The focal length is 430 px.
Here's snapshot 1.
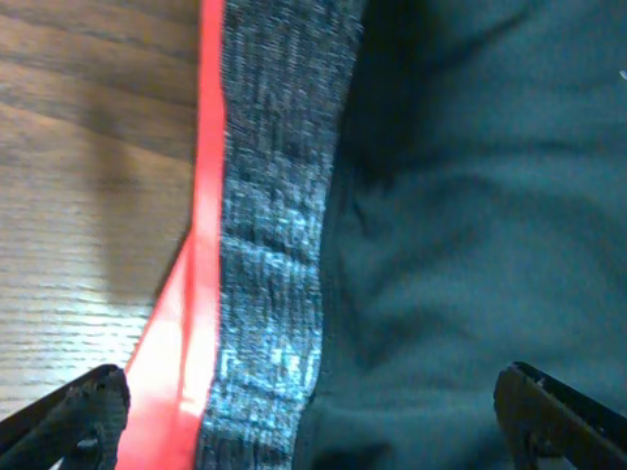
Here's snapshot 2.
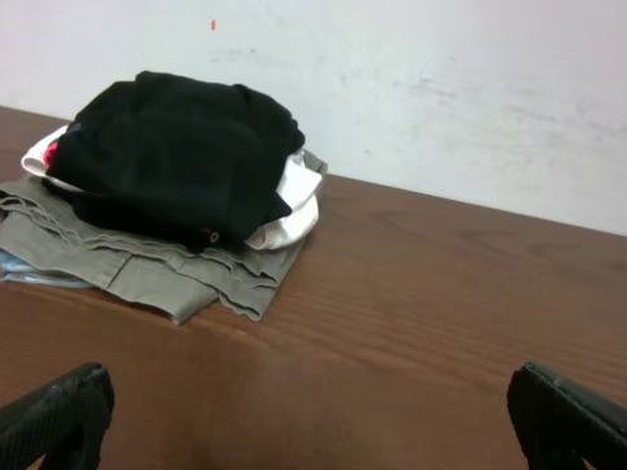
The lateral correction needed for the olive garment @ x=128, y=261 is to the left.
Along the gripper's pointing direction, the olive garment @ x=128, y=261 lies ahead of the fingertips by 214 mm.
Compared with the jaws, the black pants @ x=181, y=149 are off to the left.
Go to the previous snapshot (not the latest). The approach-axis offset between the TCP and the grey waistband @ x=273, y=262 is 52 mm.
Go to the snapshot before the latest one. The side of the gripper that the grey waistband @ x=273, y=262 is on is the left.
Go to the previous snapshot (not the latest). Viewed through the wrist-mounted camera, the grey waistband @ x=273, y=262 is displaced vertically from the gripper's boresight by 2 mm up.
